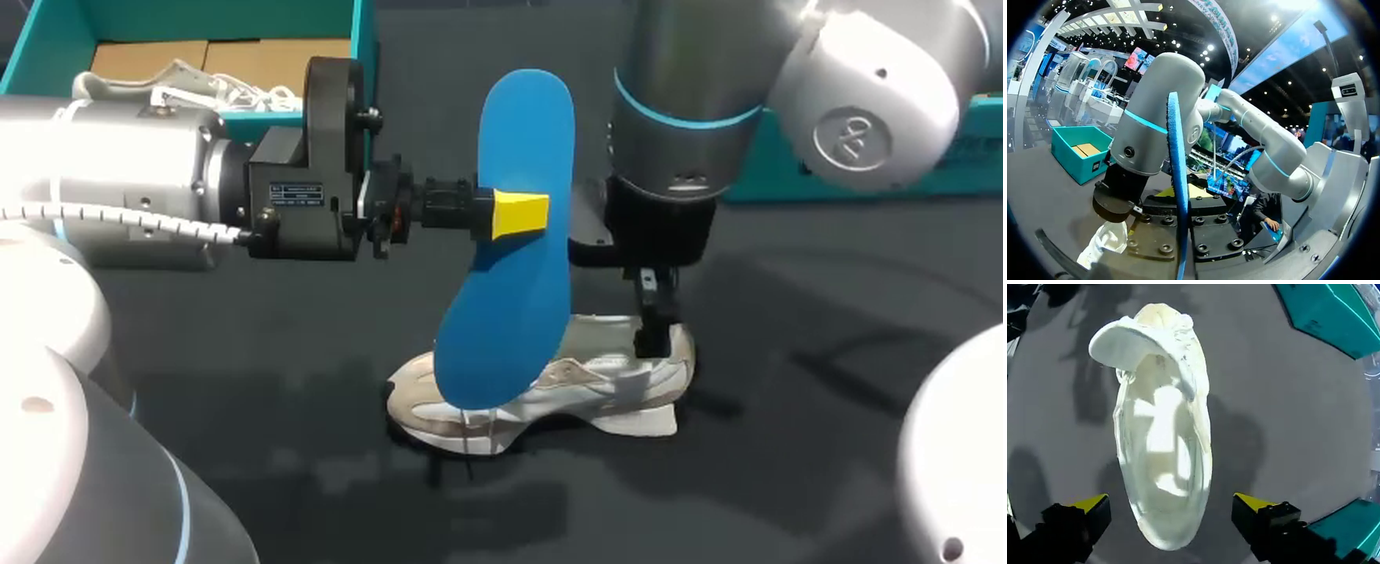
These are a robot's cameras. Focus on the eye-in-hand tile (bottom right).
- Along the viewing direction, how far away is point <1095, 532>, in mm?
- 71 mm
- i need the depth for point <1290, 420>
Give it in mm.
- 257 mm
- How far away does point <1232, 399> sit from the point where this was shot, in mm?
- 246 mm
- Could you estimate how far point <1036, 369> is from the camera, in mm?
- 205 mm
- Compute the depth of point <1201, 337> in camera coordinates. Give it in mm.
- 248 mm
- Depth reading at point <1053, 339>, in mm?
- 213 mm
